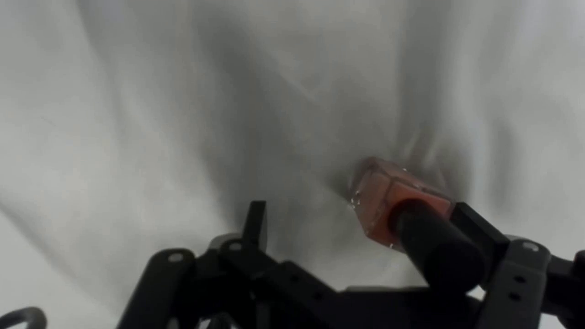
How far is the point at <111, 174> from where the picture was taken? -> 17.1 centimeters
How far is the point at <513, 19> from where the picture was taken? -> 14.7 centimeters
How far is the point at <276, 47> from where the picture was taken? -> 15.3 centimeters
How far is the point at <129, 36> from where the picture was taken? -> 15.3 centimeters
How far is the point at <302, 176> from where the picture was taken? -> 16.9 centimeters
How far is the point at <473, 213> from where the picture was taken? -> 14.3 centimeters
